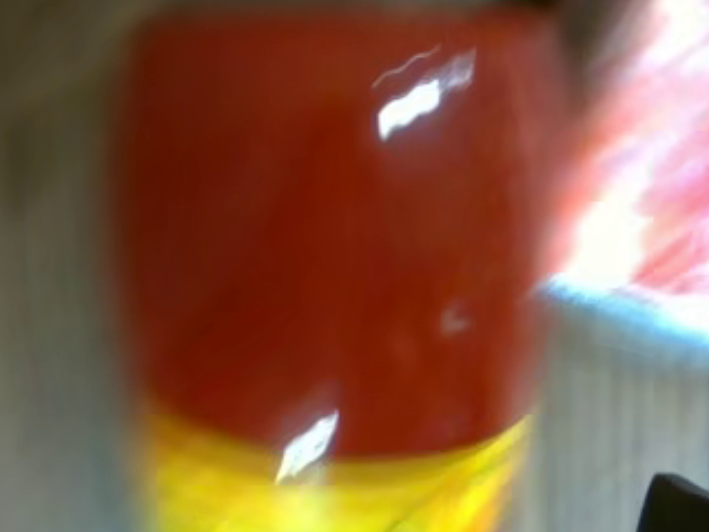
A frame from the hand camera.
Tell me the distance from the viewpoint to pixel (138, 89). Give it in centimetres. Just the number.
12.7
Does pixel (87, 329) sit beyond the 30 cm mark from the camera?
No
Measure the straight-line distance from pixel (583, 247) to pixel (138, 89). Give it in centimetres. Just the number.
8.1
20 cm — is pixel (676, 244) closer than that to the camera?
Yes
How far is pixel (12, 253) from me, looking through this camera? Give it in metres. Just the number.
0.134
